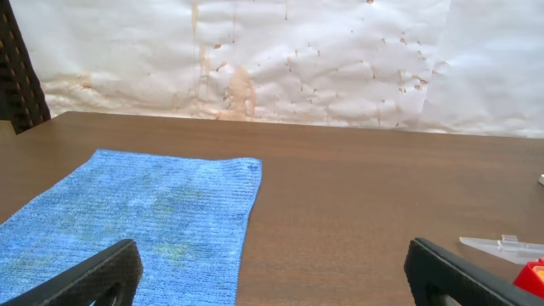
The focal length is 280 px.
- How far ahead of your fingertips is the cloth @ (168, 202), counting only the way the gripper faces (inches)? Tell me briefly.
- Approximately 8.9 inches.
